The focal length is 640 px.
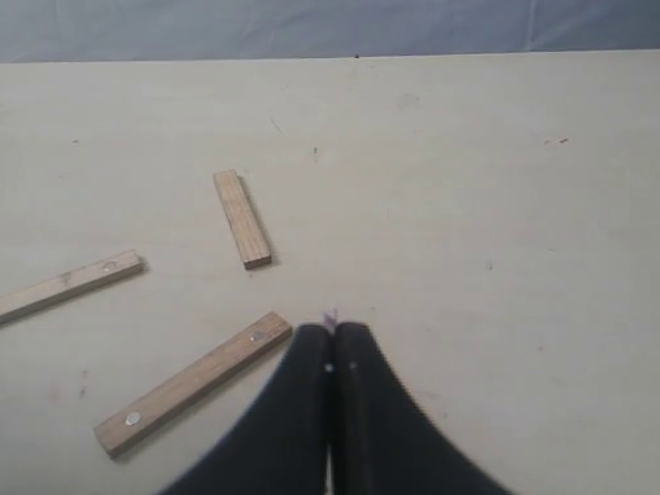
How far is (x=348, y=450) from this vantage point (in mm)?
81

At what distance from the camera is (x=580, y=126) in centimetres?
52.1

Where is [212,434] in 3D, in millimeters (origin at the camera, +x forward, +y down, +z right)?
(321, 91, -57)

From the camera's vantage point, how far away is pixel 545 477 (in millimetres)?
293

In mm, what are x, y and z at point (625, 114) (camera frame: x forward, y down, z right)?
(530, -111, 247)

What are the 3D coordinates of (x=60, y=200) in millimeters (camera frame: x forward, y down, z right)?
(485, -36, -203)

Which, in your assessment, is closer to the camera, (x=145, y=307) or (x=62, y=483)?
(x=62, y=483)

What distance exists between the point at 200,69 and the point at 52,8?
12.04 inches

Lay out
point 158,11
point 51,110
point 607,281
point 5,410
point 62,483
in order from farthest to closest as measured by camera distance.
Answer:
point 158,11 > point 51,110 > point 607,281 > point 5,410 > point 62,483

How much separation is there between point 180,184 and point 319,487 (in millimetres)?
440

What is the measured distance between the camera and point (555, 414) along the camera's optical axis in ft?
1.039

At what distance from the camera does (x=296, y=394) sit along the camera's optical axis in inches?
3.58

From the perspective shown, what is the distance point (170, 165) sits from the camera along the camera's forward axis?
0.513 m

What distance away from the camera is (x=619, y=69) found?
59.5 centimetres

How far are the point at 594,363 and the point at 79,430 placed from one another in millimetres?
263

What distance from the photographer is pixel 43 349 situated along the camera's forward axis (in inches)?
14.58

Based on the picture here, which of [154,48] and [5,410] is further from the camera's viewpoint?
[154,48]

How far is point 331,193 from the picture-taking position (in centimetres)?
46.9

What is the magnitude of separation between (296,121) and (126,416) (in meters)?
0.310

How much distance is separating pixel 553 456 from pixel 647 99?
14.86 inches

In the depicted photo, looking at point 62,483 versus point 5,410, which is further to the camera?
point 5,410

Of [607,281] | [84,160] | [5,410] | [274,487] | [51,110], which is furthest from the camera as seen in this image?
[51,110]

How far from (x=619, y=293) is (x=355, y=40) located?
53.1 centimetres
